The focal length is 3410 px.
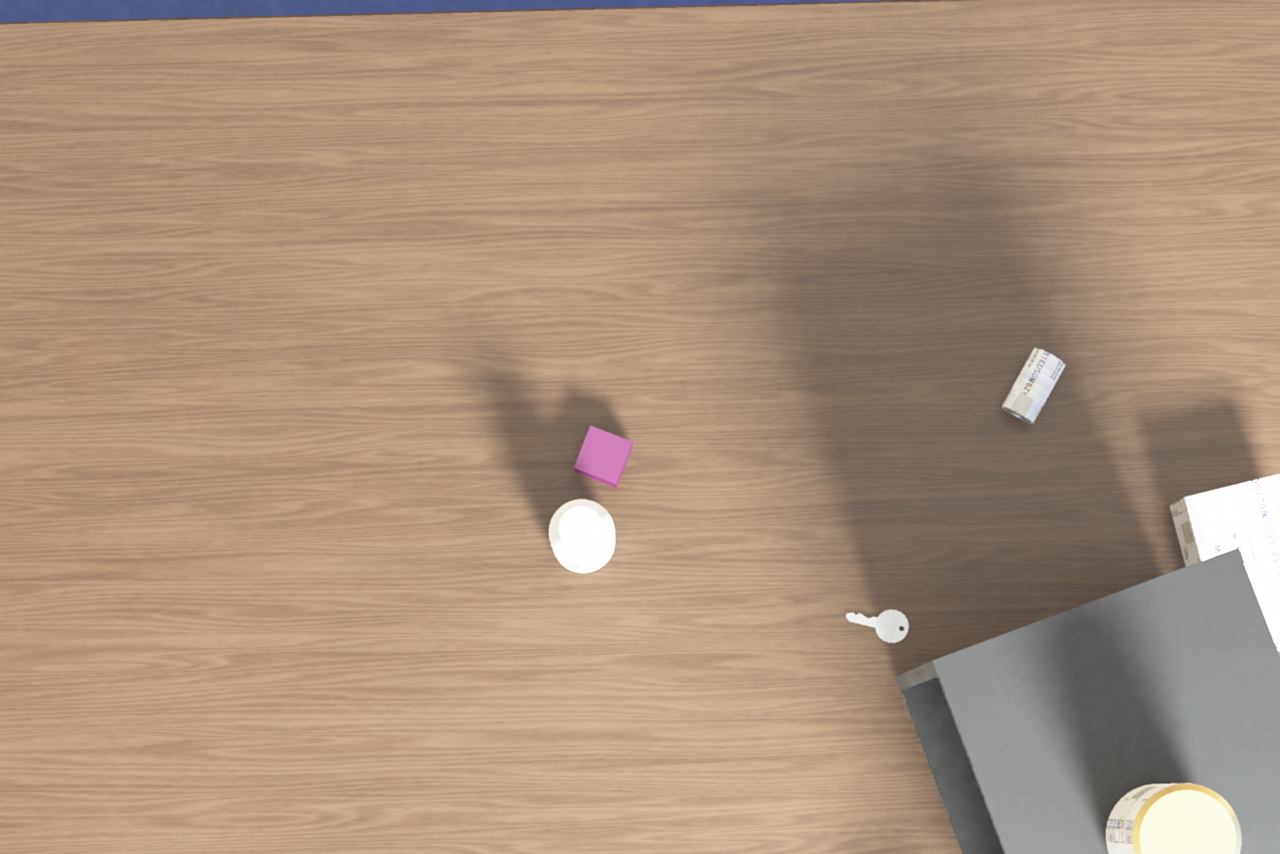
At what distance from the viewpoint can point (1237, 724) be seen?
217.9 cm

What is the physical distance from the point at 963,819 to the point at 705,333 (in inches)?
15.83

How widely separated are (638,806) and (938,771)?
0.219 metres

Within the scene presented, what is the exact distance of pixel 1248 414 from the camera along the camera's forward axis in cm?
251.1

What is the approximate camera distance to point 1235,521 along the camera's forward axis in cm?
243.2

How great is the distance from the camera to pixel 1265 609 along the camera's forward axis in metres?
2.426

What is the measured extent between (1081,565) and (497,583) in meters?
0.428

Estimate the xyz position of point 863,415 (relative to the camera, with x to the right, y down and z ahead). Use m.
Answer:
(0.165, -0.008, 2.510)

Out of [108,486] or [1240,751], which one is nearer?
[1240,751]

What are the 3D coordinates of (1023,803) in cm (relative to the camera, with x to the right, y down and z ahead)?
(24.5, 24.0, 217.3)

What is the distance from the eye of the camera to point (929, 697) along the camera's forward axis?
2.478 m

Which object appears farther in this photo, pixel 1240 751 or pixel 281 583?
pixel 281 583

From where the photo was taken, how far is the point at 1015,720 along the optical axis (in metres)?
2.179

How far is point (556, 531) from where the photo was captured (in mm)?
2402

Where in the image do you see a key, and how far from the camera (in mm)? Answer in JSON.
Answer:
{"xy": [884, 624], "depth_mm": 2491}

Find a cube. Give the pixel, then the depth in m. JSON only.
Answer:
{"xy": [603, 456], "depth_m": 2.473}

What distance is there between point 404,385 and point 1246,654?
674 millimetres

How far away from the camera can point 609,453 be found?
2.474m
